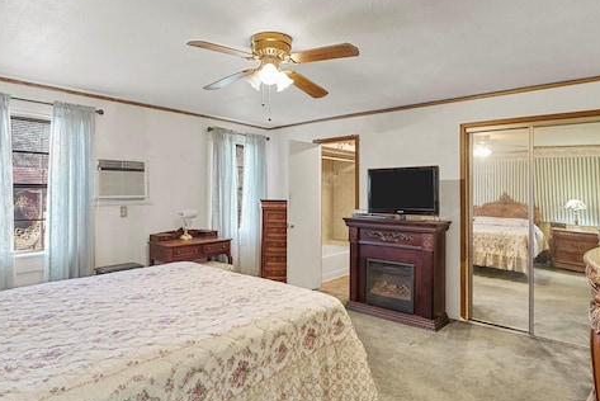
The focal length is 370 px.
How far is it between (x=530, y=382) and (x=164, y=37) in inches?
140

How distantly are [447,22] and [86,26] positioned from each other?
2205mm

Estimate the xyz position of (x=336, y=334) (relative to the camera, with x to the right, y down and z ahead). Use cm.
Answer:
(20, 75, 213)

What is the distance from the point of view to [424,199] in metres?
4.12

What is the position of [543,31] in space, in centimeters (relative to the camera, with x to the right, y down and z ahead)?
(152, -107, 244)

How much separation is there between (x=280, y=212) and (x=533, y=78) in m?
3.23

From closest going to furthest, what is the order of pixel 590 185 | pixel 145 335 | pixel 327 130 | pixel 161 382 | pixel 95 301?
pixel 161 382 → pixel 145 335 → pixel 95 301 → pixel 590 185 → pixel 327 130

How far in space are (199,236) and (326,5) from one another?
3.37 metres

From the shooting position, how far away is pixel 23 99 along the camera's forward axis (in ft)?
10.7

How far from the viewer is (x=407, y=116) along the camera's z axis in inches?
176

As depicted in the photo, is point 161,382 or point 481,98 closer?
point 161,382

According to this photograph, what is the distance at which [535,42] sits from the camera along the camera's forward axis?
263cm

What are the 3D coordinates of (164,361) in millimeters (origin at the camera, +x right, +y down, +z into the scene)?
(-520, 609, 1387)

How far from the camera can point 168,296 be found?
87.5 inches

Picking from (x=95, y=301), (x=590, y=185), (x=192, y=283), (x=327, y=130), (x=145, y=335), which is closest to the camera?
(x=145, y=335)

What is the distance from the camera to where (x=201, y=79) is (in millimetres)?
3292

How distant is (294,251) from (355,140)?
1715mm

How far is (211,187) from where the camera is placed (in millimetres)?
4893

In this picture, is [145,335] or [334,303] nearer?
[145,335]

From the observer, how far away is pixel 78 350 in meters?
1.42

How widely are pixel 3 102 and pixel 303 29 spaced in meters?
2.76

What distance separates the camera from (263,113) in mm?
4806

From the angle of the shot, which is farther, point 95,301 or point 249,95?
point 249,95
